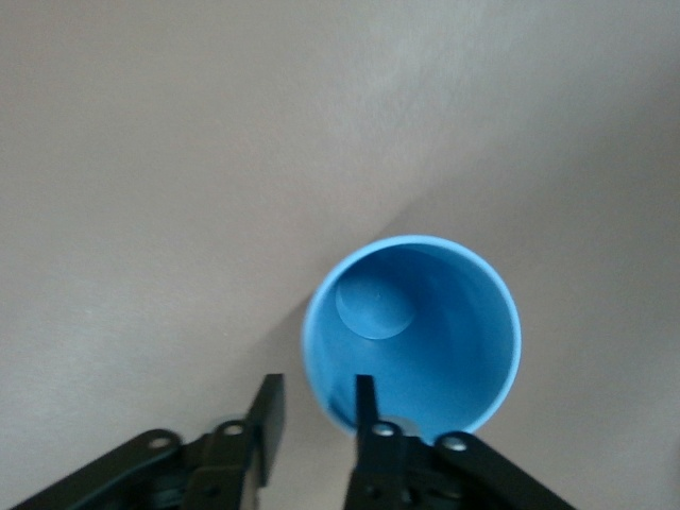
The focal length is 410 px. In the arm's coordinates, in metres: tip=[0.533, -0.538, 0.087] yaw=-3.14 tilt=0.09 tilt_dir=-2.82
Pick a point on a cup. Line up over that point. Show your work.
Cup: pixel (414, 313)
Where the gripper would land: (315, 353)
Gap right in the picture: about 0.060 m
Gap up in the picture: about 0.023 m
Picture right, in the arm's axes = (cos(yaw), sin(yaw)) = (cos(-3.14), sin(-3.14)) = (-1.000, -0.002)
Picture up, in the arm's axes = (-sin(yaw), cos(yaw)) = (0.002, -1.000)
Move = gap right * picture right + gap up * picture up = 0.060 * (-1.000, -0.002) + 0.023 * (0.002, -1.000) = (-0.060, -0.023) m
New position = tip + move = (0.533, -0.538) + (-0.060, -0.023) = (0.473, -0.561) m
Length of the move = sqrt((-0.060)^2 + (-0.023)^2) = 0.064 m
Lined up to begin with (within 0.02 m)? 0.064 >= 0.02, so no
